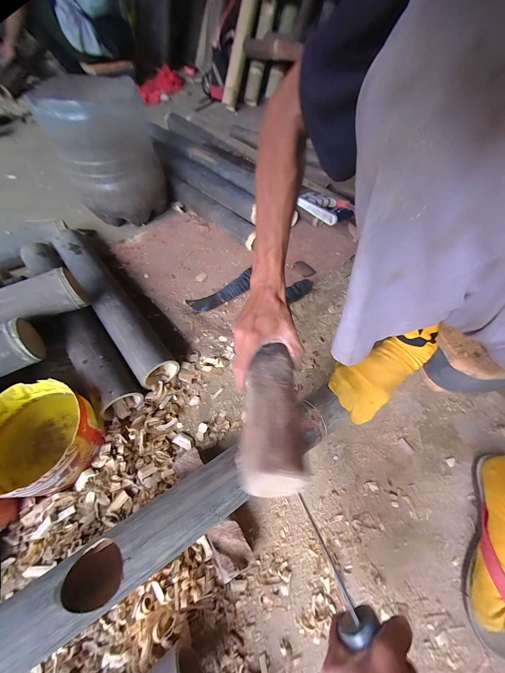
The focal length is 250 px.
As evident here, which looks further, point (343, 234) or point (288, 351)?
point (343, 234)

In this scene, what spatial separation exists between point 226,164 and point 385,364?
0.701m

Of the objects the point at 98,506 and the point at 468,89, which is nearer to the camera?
the point at 468,89

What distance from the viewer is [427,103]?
0.120m

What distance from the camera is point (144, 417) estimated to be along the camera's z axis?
0.428 metres

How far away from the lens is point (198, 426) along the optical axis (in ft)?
1.451

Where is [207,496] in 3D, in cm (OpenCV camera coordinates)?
(-5.6, 19.8, 30.7)

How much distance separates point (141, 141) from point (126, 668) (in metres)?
1.193

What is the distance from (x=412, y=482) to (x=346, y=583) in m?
0.176

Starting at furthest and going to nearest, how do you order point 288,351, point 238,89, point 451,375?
point 238,89 > point 451,375 > point 288,351

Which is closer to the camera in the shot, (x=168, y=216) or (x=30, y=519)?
(x=30, y=519)

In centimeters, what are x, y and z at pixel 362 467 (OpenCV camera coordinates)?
(18.2, 21.7, 40.9)

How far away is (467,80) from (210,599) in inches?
20.42

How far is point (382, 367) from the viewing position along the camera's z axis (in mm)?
386

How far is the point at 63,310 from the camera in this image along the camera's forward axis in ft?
1.490

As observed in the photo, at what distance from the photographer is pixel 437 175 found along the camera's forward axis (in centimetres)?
13.8

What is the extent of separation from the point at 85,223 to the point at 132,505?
83.0 centimetres

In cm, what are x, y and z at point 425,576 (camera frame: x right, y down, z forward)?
(23.9, 33.1, 34.2)

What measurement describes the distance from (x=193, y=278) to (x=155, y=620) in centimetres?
58.6

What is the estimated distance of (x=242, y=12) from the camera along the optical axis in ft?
2.919

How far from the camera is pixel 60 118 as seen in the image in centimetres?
59.6

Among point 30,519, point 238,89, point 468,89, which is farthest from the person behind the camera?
point 238,89

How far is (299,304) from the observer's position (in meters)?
0.585
